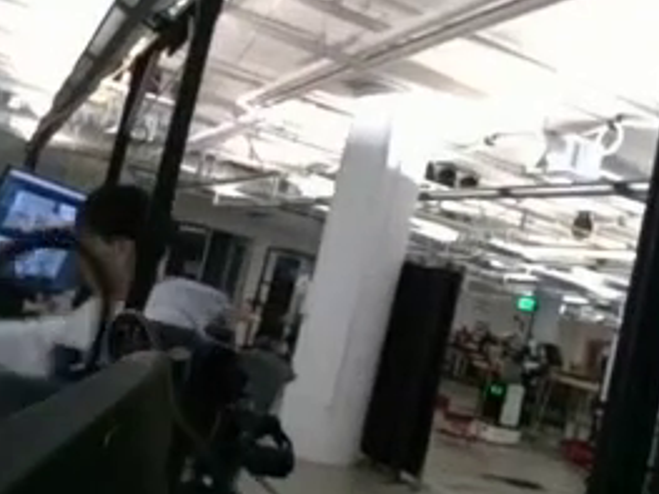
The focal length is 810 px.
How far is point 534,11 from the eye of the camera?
3.582 metres

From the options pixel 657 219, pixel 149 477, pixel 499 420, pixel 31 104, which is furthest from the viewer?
pixel 499 420

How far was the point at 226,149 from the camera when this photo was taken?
564.3cm

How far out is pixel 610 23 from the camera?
360.5 centimetres

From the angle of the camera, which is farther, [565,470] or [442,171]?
[565,470]

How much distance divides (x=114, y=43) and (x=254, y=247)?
7.622 feet

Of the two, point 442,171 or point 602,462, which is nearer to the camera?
point 602,462

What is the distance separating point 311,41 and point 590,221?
2.328 m

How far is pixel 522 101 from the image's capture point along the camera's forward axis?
15.412 feet

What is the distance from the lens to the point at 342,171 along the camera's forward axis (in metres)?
5.428

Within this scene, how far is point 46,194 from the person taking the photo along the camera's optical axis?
2766mm

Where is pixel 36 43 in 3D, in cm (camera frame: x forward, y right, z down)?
(522.3, -185.0, -128.4)

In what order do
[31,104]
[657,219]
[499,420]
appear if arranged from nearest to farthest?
[657,219] → [31,104] → [499,420]

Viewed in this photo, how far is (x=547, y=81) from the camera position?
14.288 feet

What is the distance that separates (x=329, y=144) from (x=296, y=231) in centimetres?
65.3

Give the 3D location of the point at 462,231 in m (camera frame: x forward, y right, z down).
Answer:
(5.900, 0.972, -0.108)

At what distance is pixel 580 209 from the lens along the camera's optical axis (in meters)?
5.584

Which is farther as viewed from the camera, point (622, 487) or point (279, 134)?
point (279, 134)

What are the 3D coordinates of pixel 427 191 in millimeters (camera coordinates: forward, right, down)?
(5819, 705, -394)

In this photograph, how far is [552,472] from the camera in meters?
5.977

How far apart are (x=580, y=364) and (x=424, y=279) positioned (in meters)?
1.367

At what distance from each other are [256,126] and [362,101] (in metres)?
0.788

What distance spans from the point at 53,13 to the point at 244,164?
1.528m
